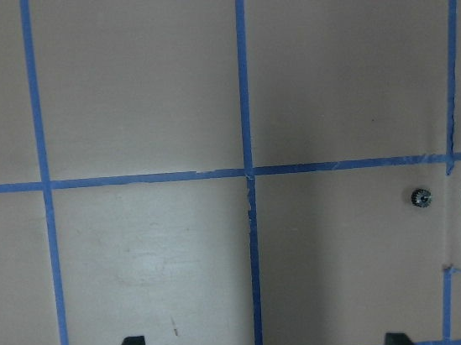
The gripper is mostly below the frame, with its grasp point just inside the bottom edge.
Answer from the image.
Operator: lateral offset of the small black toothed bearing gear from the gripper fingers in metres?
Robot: 0.212 to the right
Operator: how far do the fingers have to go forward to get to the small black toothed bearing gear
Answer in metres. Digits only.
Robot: 0.314
